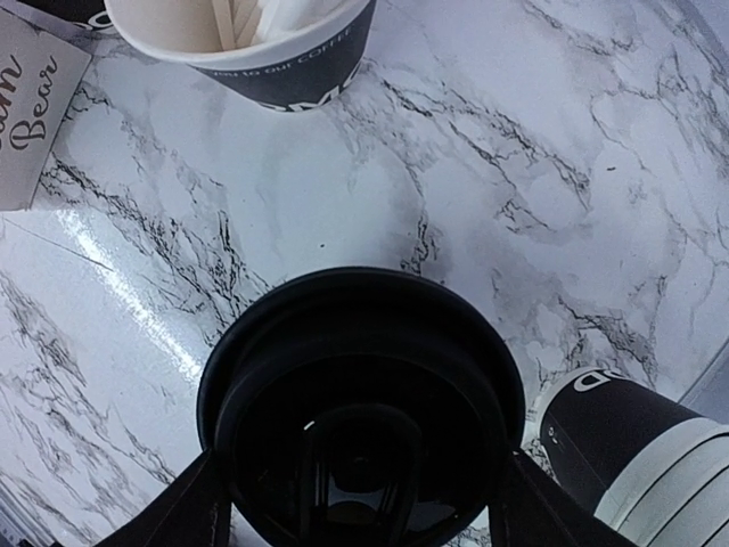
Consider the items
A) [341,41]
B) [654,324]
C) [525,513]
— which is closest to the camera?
[525,513]

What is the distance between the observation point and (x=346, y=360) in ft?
0.26

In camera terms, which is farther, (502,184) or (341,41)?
(502,184)

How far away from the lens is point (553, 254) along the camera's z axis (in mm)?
196

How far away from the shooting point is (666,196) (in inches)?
7.42

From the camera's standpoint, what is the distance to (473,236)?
0.20m

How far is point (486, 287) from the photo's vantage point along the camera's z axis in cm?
19.9

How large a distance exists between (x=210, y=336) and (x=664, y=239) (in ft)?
0.92

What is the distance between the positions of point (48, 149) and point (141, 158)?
81mm

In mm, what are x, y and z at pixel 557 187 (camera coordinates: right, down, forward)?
(110, -45, 191)

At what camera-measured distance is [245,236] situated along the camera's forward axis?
19.8 centimetres

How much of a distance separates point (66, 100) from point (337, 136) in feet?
0.59

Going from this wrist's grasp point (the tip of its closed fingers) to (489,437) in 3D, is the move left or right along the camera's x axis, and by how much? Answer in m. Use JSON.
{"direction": "right", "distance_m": 0.030}

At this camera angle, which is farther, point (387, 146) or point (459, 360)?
point (387, 146)

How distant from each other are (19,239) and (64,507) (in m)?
0.23

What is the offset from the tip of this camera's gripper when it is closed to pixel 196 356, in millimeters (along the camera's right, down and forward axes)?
(-92, -3, 115)

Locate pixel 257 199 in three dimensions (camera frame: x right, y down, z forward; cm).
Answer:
(-5.0, -3.6, 19.6)

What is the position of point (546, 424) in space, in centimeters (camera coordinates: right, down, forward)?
(10.6, 8.5, 19.0)

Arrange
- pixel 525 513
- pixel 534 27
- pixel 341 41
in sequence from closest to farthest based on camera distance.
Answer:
pixel 525 513, pixel 341 41, pixel 534 27

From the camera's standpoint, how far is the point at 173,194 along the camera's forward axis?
19.6 cm

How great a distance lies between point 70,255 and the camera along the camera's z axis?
0.664ft

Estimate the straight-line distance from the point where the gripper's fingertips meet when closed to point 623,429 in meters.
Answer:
0.12

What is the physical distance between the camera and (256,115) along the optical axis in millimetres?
190

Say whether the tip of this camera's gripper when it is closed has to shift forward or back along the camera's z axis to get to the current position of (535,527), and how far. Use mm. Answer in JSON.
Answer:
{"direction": "back", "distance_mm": 32}

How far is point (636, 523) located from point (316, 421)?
123 millimetres

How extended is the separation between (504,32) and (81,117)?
0.26 meters

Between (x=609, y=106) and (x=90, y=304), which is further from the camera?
(x=90, y=304)
